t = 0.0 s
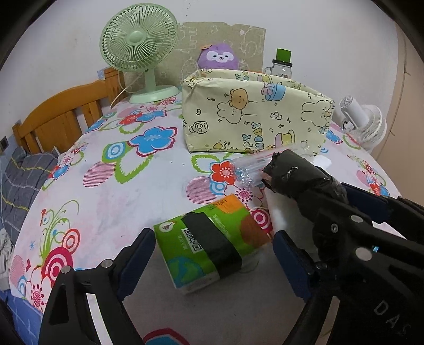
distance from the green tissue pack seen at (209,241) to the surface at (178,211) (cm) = 5.8
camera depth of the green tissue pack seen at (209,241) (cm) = 10.2
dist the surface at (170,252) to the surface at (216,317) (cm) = 5.8
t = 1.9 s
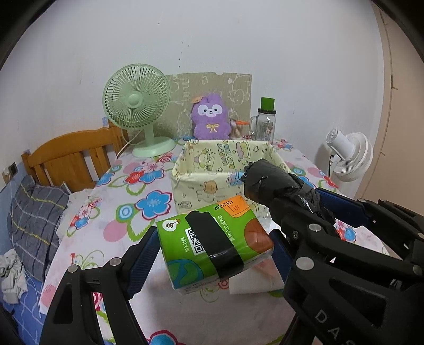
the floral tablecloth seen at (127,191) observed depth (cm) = 37.1
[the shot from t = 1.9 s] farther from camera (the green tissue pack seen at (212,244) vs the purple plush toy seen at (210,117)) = purple plush toy
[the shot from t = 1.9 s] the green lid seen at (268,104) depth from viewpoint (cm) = 51.8
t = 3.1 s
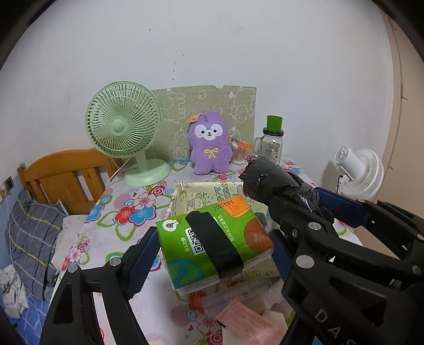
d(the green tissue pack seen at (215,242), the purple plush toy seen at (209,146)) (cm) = 43.1
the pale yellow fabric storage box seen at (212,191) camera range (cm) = 31.1
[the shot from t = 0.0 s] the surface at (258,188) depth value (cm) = 17.2
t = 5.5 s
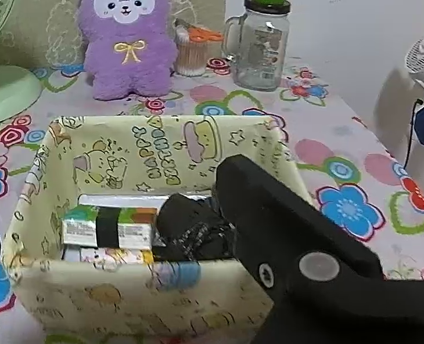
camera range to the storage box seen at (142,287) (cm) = 18.8
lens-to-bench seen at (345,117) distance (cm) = 51.5
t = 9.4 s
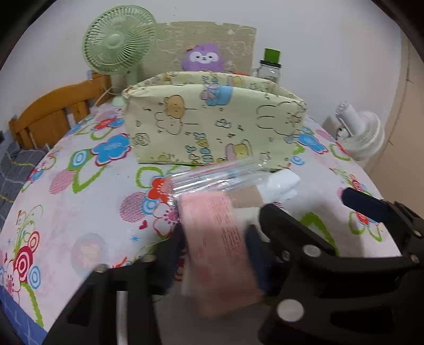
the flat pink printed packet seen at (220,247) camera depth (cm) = 9.9
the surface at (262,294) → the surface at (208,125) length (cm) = 15.1
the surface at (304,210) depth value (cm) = 16.0
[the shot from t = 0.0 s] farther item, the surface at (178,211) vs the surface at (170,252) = surface at (178,211)
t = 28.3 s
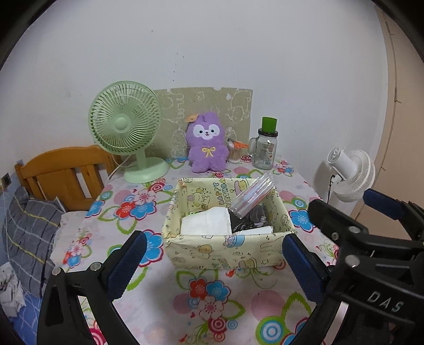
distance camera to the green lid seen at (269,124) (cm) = 49.5
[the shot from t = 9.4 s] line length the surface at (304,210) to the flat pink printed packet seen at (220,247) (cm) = 11.6
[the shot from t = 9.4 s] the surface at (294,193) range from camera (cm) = 17.7
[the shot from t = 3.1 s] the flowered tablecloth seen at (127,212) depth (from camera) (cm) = 38.1
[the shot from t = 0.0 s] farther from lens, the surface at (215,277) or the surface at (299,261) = surface at (215,277)
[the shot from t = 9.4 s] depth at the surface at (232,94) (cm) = 13.0
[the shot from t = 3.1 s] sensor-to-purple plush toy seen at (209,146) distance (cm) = 50.0
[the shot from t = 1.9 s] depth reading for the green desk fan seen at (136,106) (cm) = 39.3
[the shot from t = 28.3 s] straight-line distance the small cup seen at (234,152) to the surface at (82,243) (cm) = 56.6
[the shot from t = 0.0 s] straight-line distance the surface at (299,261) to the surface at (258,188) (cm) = 11.2
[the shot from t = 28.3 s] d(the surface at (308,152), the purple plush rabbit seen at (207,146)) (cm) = 54.2
